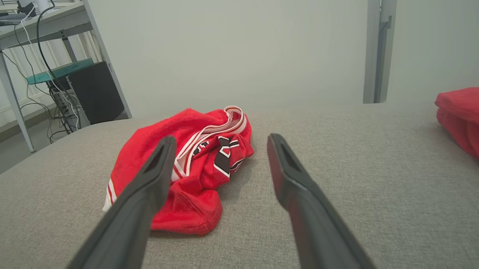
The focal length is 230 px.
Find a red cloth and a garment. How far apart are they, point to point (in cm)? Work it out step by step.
Red cloth: pixel (475, 108), depth ≈ 25.4 cm
Garment: pixel (211, 134), depth ≈ 31.2 cm
Difference across the image ≈ 31.2 cm
Depth difference = 31.2 - 25.4 = 5.8 cm
Distance = sqrt(difference across the image^2 + depth difference^2) = sqrt(31.2^2 + 5.8^2) = 31.7 cm
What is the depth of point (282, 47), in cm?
73.8
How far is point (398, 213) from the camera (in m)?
0.223
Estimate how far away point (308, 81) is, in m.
0.762
